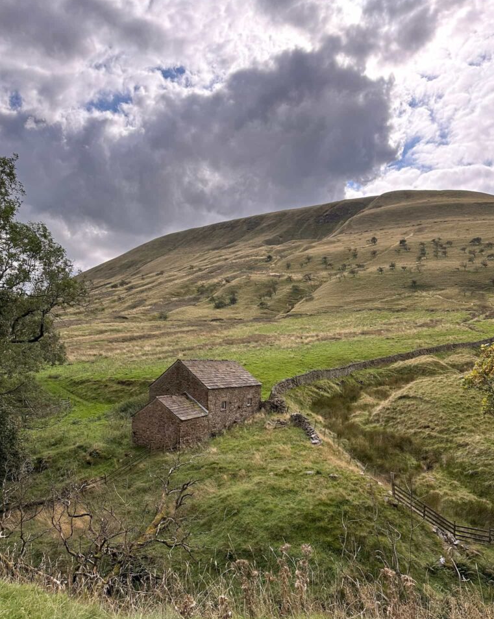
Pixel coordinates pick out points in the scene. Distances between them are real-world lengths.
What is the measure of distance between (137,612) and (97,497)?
15634 millimetres

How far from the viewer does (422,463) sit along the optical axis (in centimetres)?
2541

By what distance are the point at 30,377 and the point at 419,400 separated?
3118 cm

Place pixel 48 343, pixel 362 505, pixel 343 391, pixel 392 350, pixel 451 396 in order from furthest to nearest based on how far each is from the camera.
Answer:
pixel 392 350
pixel 343 391
pixel 451 396
pixel 48 343
pixel 362 505

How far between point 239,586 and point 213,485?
22.3 ft

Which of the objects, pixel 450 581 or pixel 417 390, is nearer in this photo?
pixel 450 581

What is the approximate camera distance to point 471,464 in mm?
23933

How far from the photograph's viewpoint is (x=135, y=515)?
709 inches

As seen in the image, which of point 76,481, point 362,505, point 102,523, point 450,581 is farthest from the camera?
point 76,481

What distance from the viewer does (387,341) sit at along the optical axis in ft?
207

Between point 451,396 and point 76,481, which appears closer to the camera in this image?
point 76,481

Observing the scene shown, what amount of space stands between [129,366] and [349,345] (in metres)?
33.1

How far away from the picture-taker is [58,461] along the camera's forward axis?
994 inches

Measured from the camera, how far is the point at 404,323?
261ft

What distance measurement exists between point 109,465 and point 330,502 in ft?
48.9

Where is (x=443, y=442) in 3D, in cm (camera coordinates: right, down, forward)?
(1383, 942, 2737)

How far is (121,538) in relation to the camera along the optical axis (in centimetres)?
1595

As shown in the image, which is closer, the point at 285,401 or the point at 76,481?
the point at 76,481

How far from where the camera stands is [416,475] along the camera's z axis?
23838 mm

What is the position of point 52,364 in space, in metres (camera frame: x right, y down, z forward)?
(-12.92, 3.68, 25.71)

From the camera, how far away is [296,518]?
1558 centimetres

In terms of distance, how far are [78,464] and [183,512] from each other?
10.8m

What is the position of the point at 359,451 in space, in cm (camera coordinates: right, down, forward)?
(795, 1009, 2752)
